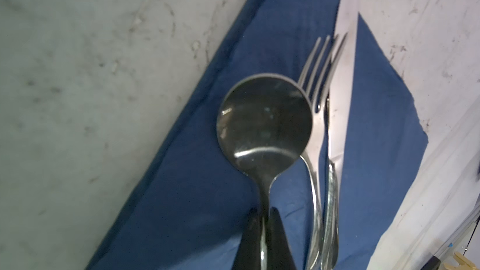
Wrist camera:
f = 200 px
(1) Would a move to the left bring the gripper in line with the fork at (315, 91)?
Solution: No.
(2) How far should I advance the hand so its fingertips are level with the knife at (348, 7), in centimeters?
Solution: 3.8 cm forward.
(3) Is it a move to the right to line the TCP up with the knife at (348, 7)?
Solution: Yes.
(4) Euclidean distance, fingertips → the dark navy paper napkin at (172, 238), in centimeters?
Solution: I'd put it at 4.0 cm.
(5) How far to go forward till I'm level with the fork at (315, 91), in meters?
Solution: Close to 0.026 m.
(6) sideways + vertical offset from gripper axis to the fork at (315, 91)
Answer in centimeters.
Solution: It's 2.5 cm right and 5.2 cm up.
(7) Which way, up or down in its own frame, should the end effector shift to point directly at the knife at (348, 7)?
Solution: Go up.
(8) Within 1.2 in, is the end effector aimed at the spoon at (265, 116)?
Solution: No.
